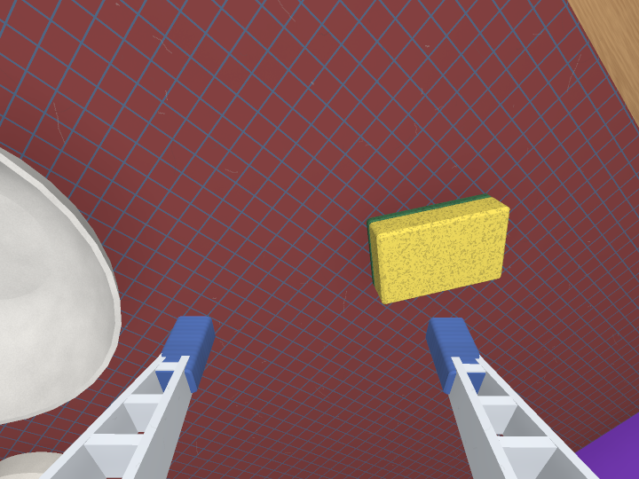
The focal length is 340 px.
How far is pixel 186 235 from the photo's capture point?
0.224m

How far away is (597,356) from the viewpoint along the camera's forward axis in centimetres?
35.5

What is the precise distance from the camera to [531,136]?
227 millimetres

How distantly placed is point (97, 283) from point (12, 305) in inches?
2.73

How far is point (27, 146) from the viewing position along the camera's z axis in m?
0.186

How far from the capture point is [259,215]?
0.738 feet

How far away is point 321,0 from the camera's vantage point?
0.175 meters

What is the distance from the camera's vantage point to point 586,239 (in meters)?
0.277

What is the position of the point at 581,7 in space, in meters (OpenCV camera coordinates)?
(0.784, -0.694, 1.028)

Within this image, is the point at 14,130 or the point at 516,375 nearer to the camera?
the point at 14,130

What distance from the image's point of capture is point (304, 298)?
0.861 ft

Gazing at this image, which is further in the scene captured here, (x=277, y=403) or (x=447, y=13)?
(x=277, y=403)

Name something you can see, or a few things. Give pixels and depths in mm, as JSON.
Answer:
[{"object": "sponge", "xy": [437, 247], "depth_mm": 225}]

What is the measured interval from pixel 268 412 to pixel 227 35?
30.1cm

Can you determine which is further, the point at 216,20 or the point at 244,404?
the point at 244,404

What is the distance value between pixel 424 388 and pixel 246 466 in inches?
7.83

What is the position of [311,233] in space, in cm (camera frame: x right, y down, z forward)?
(-0.6, -0.4, 23.7)

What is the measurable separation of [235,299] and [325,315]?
0.071 metres
